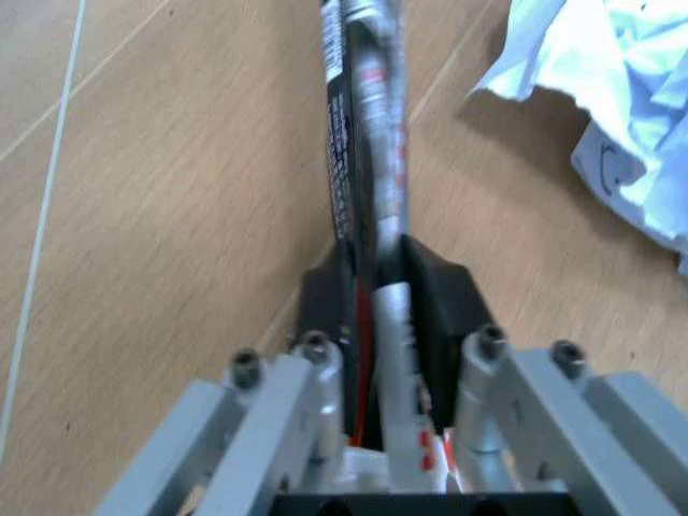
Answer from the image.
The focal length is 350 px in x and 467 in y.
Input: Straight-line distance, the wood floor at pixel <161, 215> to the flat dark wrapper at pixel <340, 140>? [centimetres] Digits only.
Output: 9.2
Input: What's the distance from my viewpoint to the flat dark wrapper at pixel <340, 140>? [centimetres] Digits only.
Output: 13.4
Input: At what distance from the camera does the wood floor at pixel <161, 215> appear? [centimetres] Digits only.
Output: 16.4
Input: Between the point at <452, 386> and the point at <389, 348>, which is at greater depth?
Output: point at <389, 348>
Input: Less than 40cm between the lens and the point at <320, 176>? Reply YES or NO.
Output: YES
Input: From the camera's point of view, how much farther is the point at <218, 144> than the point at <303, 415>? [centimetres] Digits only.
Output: 9.9
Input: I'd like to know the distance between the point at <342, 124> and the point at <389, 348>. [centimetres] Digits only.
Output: 6.6
